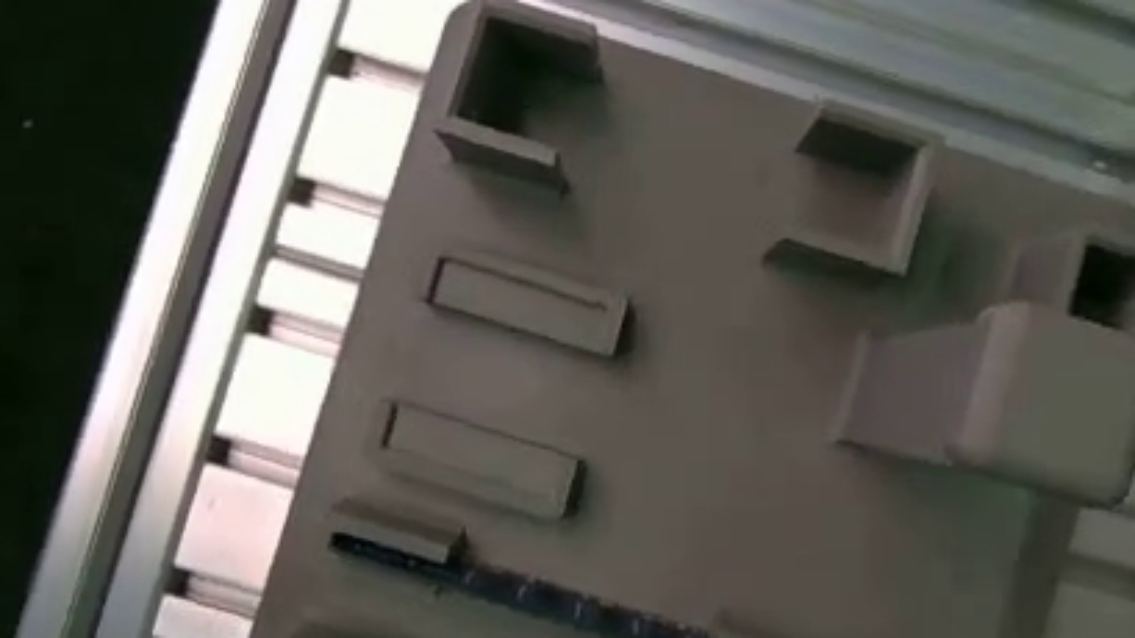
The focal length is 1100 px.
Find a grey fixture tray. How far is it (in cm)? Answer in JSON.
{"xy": [736, 389], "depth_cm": 31.6}
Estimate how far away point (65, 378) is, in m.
1.111
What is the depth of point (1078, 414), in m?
0.178
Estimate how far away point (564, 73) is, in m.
0.317
